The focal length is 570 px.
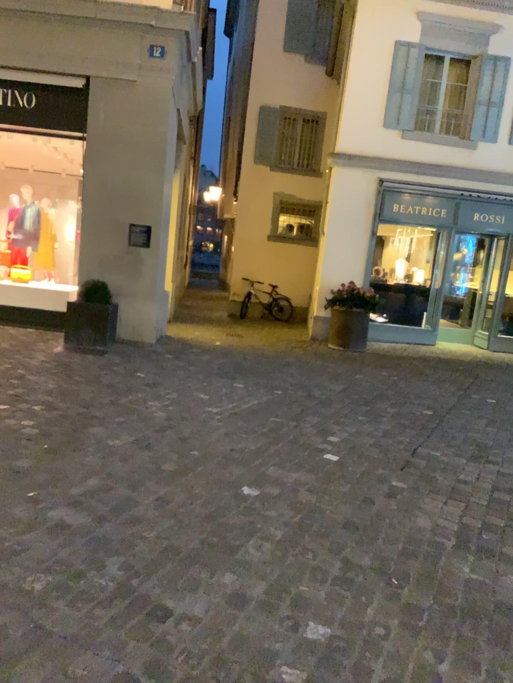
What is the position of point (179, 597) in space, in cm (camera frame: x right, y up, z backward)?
(-28, -98, -211)

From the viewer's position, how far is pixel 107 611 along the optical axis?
2.00 metres

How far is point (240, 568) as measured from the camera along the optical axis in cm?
234

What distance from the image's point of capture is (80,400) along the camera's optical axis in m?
4.38

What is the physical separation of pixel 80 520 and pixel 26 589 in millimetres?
517

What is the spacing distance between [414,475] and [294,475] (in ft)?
2.59

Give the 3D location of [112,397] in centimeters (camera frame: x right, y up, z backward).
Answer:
(-114, -50, -452)

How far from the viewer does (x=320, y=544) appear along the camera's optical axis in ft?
8.53

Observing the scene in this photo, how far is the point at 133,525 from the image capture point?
102 inches

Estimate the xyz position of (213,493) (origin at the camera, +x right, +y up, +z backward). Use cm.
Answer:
(-22, -85, -302)

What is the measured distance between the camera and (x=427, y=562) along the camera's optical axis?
2523 mm

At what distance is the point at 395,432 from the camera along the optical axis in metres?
4.47

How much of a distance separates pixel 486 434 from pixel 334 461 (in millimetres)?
1634

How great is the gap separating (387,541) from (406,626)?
0.62m

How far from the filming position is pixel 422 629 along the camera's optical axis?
2.07m

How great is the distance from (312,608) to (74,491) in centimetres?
138

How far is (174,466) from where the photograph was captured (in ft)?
10.8
